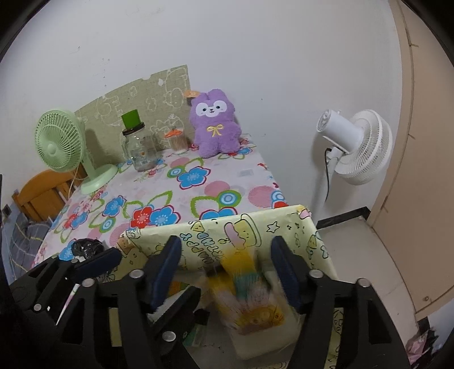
Would a 18 centimeters slot accommodate the purple bunny widthwise?
yes
Work out how far the purple bunny is from the camera's viewpoint.
45.3 centimeters
